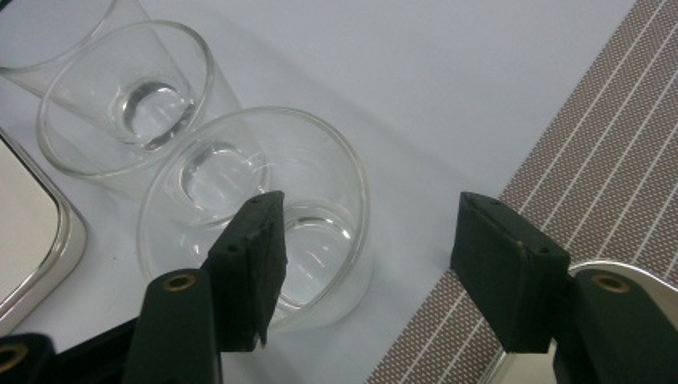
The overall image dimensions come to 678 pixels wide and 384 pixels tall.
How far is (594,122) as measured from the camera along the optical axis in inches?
7.43

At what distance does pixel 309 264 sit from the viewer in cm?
18.2

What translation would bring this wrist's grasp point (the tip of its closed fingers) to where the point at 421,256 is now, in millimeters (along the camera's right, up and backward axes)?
(33, -26, -63)

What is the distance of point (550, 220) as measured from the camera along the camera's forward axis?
0.172 meters

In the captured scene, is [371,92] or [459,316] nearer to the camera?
[459,316]

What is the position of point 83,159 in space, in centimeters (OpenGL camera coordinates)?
(-16.9, 2.2, -22.9)

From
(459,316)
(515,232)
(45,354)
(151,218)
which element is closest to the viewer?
(45,354)

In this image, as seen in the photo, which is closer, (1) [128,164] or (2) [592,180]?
(2) [592,180]

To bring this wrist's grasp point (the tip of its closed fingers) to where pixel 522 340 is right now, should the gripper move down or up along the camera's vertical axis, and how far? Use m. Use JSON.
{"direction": "down", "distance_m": 0.025}

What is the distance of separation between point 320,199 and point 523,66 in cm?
14.7

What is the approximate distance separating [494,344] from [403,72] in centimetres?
16.1

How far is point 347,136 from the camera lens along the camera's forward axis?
0.687 feet

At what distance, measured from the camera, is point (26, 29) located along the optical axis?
301mm

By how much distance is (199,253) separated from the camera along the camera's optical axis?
191 mm

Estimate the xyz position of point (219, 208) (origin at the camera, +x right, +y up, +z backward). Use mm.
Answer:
(-65, -9, -192)

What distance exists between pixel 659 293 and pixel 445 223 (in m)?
0.095

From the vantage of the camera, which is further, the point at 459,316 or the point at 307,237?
the point at 307,237

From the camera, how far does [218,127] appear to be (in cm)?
12.3

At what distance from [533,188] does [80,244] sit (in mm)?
253

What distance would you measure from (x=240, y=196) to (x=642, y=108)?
8.82 inches

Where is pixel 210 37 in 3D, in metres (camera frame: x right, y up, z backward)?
(-0.096, 0.116, -0.259)

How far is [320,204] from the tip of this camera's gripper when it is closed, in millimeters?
84

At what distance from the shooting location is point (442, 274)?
171 millimetres

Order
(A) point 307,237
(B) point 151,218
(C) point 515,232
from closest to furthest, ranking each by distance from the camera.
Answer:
1. (C) point 515,232
2. (B) point 151,218
3. (A) point 307,237

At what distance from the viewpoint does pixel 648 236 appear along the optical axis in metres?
0.163

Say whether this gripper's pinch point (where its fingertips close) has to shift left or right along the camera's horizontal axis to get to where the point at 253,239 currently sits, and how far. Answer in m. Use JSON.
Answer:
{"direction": "left", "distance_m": 0.027}

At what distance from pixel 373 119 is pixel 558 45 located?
4.84 inches
